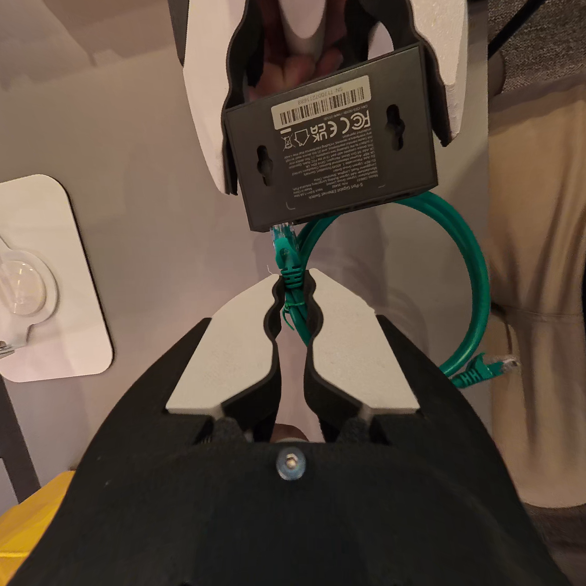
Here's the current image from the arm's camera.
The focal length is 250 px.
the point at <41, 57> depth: 242mm
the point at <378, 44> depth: 120mm
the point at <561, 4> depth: 724mm
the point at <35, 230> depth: 271mm
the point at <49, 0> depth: 231mm
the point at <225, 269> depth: 258mm
